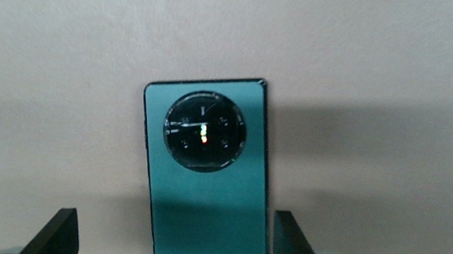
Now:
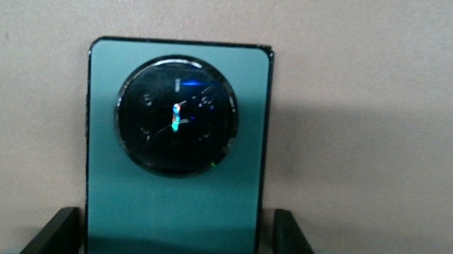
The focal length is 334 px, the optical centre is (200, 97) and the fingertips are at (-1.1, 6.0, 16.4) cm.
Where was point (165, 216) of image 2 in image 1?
[202, 199]
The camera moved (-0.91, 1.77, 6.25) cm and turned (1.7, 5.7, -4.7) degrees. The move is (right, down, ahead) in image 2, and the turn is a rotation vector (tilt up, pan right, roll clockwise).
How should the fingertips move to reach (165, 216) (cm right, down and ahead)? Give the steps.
Same point in image 1: (202, 199)
Lens distortion: small
With the camera's turn undone = (202, 199) rotated by (-1.7, -5.7, 4.7) degrees = (160, 209)
Disparity in y = 209 - 216 = -7 px, too small to triangulate
Depth ~ 13.4 cm
Right of the camera = (x - centre x) * depth / focal length = (165 - 200) * 13.4 / 334 = -1.4 cm
Down from the camera = (y - centre y) * depth / focal length = (216 - 97) * 13.4 / 334 = 4.8 cm
Offset = (right, down, depth) - fingertips = (-1.4, 4.8, 13.4) - (-1.1, 6.0, 16.4) = (-0.3, -1.2, -3.0) cm
Would the fingertips close on that exact spot? maybe
